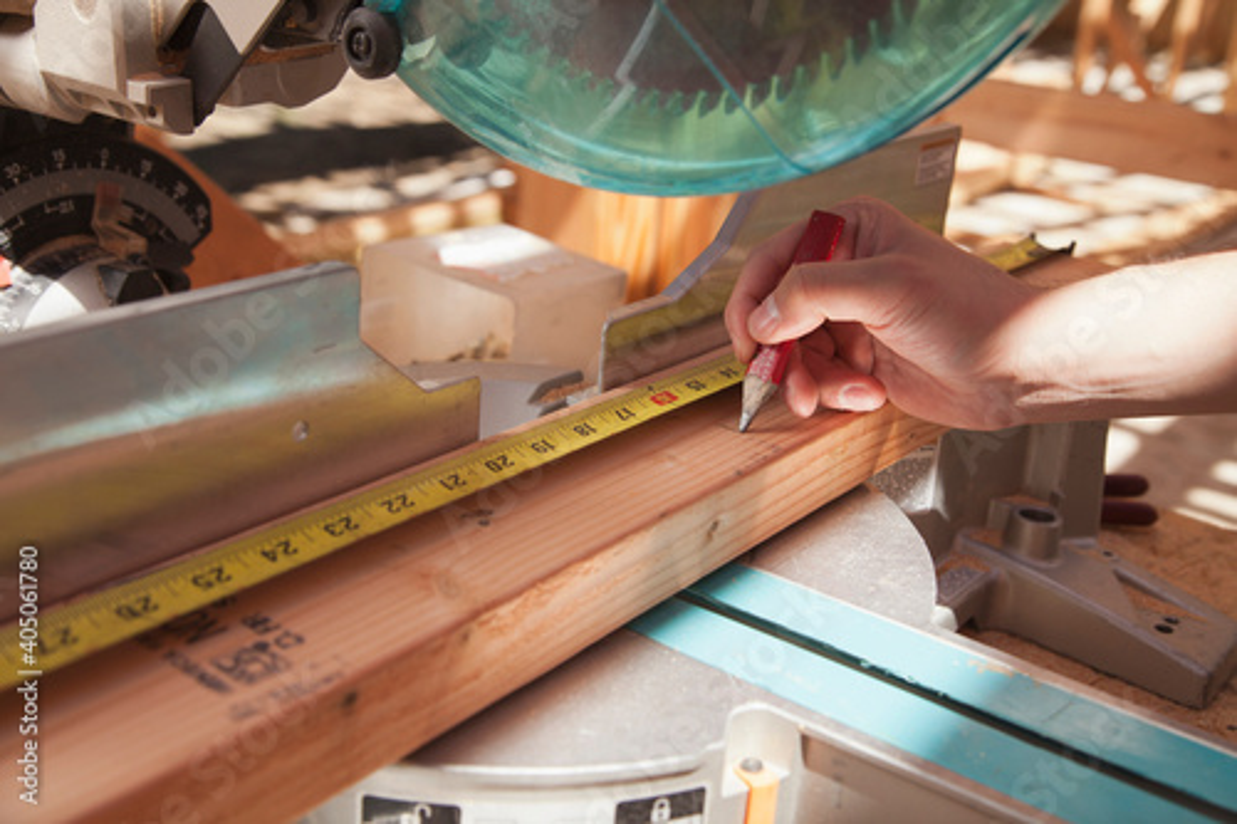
1. Depth to the white plastic part, please. Report lengths in cm. Answer in JSON.
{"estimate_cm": 91.5}
2. Camera distance of the red pencil at x=780, y=352? Report lengths in cm. Answer in JSON.
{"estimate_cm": 64.1}
3. Judging from the image, how far is the spot at x=488, y=624 from the red pencil at x=780, y=352? Report lengths in cm. Answer in JSON.
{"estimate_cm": 16.8}
4. Along the viewing direction, how far away is the spot at x=174, y=332? Report lengths in cm. Answer in JSON.
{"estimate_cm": 50.9}
5. Give the depth of the spot at x=622, y=560 relative to the camera. Report lengths in cm. Answer in JSON.
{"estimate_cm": 55.9}
6. The spot at x=938, y=30: more than 80 cm from the lens or not? Answer in JSON.
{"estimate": false}
7. i need the depth for the spot at x=488, y=624
Report lengths in cm. Answer in JSON.
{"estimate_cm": 52.2}
8. Distance between the white plastic part at x=486, y=300 and the spot at x=174, y=332 please
Report lengths in cm. Answer in JSON.
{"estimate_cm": 41.0}
